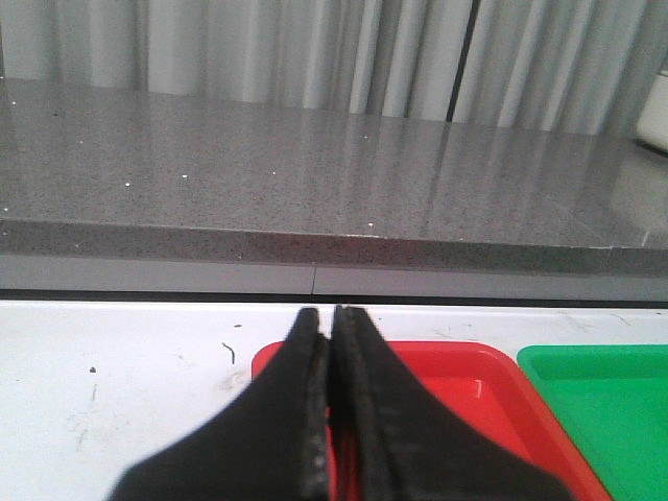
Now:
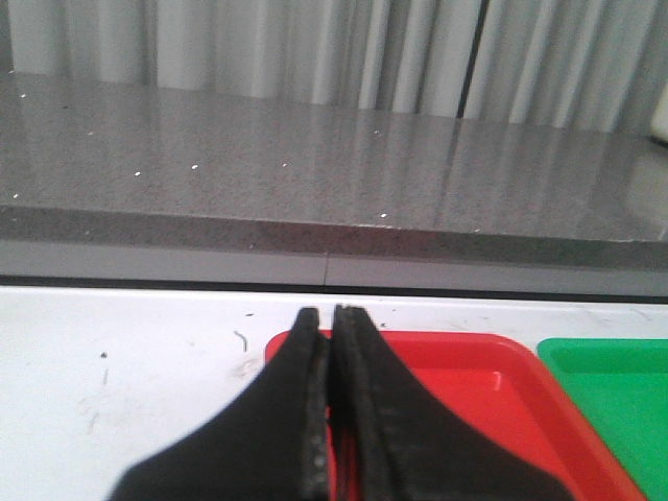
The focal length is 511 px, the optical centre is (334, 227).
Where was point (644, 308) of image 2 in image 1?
[625, 313]
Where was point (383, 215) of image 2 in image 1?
[370, 224]
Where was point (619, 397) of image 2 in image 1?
[596, 403]
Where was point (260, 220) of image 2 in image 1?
[248, 232]
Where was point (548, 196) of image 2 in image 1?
[533, 203]
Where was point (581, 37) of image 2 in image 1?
[569, 40]
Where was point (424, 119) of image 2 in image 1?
[413, 123]
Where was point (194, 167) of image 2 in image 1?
[184, 176]
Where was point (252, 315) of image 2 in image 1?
[240, 326]
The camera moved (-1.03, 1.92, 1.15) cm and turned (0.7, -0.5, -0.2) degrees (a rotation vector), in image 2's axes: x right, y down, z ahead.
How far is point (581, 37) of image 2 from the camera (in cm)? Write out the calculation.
Same point in image 1: (569, 40)
Lens distortion: small
Without the rotation = (569, 40) rotated by (-0.7, 0.5, 0.2) degrees = (574, 47)
Shift in y = 47 - 37 = 10 px
Pixels from centre = 47 - 227 = -180 px
Depth = (focal length · move down - pixels from centre · move ahead) / shift = (511 · 1.92 - (-180) · 1.15) / 10 = (981.12 - (-207)) / 10 = 1188.12 / 10 = 118.8 cm
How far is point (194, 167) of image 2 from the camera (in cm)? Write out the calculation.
Same point in image 1: (184, 176)
Lens distortion: small
Without the rotation = (184, 176) rotated by (-0.7, 0.5, 0.2) degrees = (189, 182)
Shift in y = 182 - 167 = 15 px
Pixels from centre = 182 - 227 = -45 px
Depth = (focal length · move down - pixels from centre · move ahead) / shift = (511 · 1.92 - (-45) · 1.15) / 15 = (981.12 - (-51.75)) / 15 = 1032.87 / 15 = 68.9 cm
